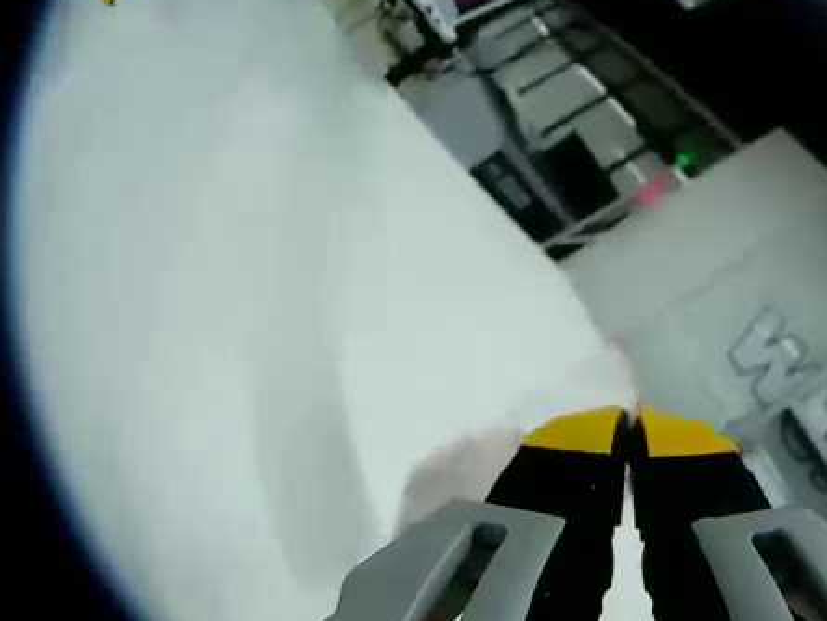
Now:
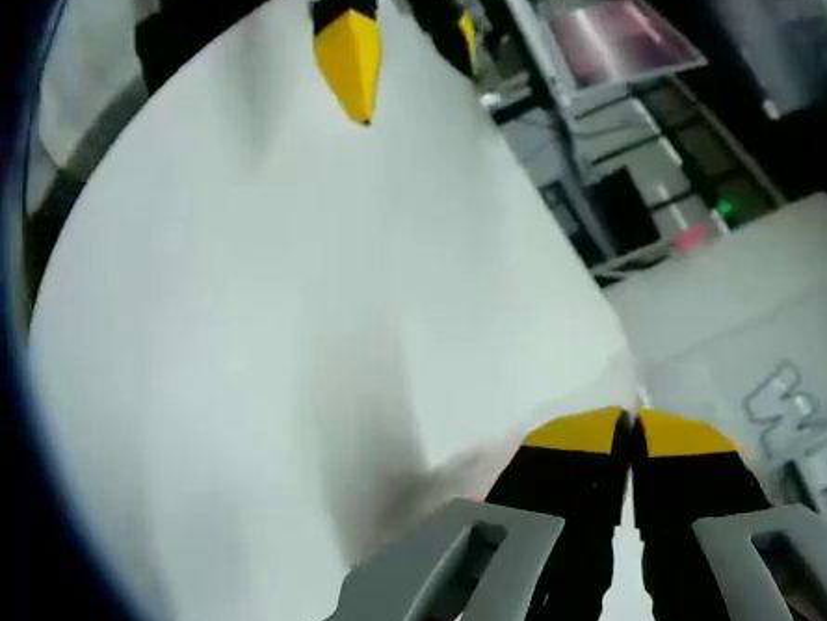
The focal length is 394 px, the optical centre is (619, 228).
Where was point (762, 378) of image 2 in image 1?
[744, 326]
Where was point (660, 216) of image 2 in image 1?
[617, 175]
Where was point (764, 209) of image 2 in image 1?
[721, 153]
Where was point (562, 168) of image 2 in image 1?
[502, 136]
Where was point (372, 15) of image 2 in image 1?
moved
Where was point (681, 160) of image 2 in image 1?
[633, 120]
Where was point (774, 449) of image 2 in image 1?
[766, 398]
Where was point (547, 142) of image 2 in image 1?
[485, 114]
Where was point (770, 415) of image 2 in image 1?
[757, 364]
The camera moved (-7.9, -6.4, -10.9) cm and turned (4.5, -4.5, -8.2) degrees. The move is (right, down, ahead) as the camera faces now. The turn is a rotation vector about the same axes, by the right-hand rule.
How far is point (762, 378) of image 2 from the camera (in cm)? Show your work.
Match in image 1: (744, 326)
Lens distortion: too large to triangulate
Depth ≈ 260.0 cm
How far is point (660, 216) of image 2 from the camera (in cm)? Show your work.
Match in image 1: (617, 175)
Lens distortion: small
With the camera's turn undone = (617, 175) rotated by (-4.5, 4.5, 8.2) degrees = (653, 208)
Disparity in y = 208 − 216 = -8 px, too small to triangulate
Depth ≈ 413.7 cm
